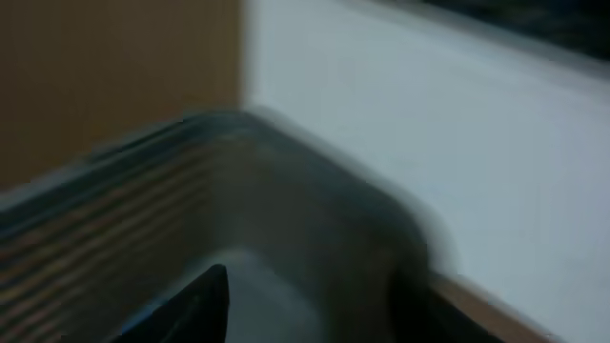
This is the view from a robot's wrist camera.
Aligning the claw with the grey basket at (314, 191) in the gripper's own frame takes 0.8 cm right and 10.4 cm down.
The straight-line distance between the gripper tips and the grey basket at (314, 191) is 26.2 cm.
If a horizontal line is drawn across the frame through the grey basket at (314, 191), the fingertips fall below it.
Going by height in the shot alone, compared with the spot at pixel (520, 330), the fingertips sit higher.
